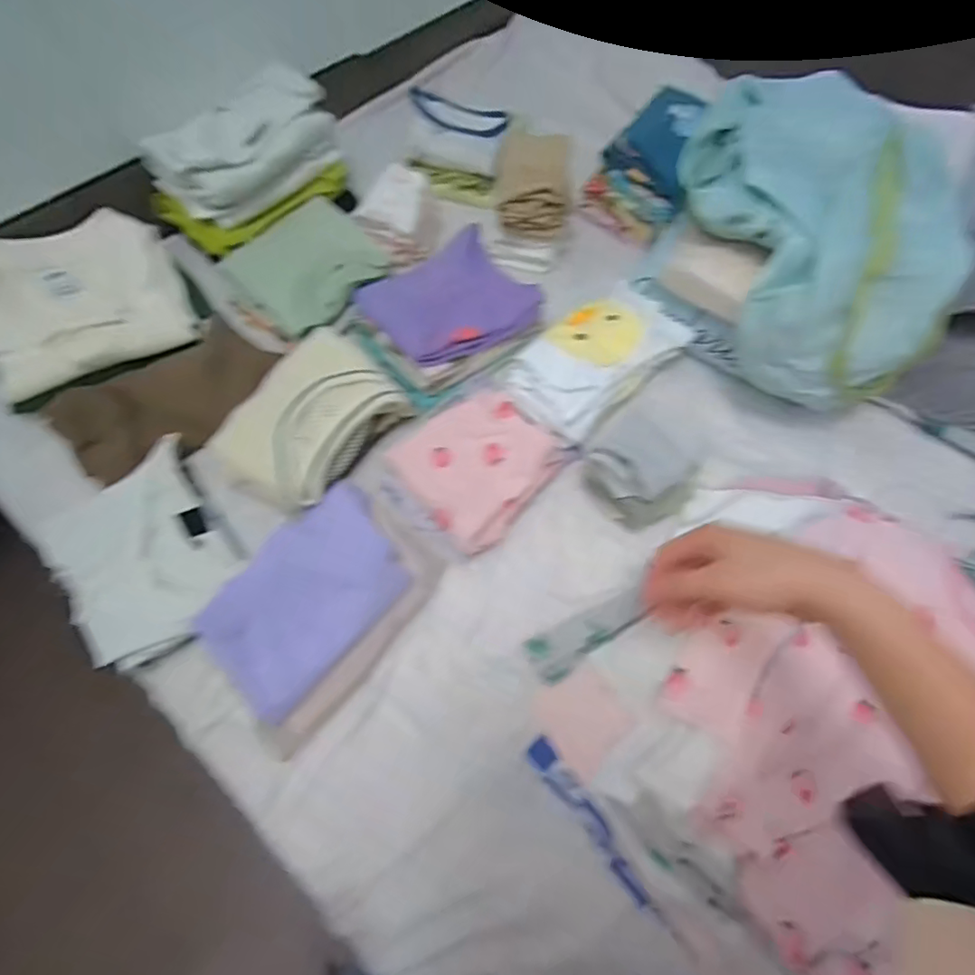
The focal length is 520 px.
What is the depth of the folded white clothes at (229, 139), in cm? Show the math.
Edge pixels: (157, 188), (323, 91)
Physical span ≈ 26.5 cm
Span in the image = √((323 - 157)² + (188 - 91)²) = 192 px
Depth = focal length × physical span / span in the image = 520 × 26.5 / 192 = 71.8 cm
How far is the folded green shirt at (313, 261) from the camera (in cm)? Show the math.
Edge pixels: (241, 307), (358, 223)
Physical span ≈ 20.2 cm
Span in the image = √((358 - 241)² + (307 - 223)²) = 144 px
Depth = focal length × physical span / span in the image = 520 × 20.2 / 144 = 72.9 cm
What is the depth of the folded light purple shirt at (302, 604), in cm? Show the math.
Edge pixels: (377, 523), (229, 679)
Physical span ≈ 22.9 cm
Span in the image = √((377 - 229)² + (679 - 523)²) = 215 px
Depth = focal length × physical span / span in the image = 520 × 22.9 / 215 = 55.4 cm
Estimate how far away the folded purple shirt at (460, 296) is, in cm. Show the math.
Edge pixels: (405, 357), (532, 283)
Physical span ≈ 19.4 cm
Span in the image = √((532 - 405)² + (357 - 283)²) = 147 px
Depth = focal length × physical span / span in the image = 520 × 19.4 / 147 = 68.6 cm
